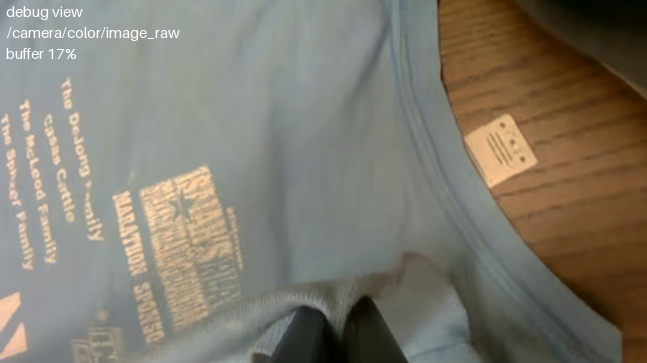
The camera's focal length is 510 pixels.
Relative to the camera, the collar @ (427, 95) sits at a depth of 24 cm.
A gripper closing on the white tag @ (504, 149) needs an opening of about 2 cm.
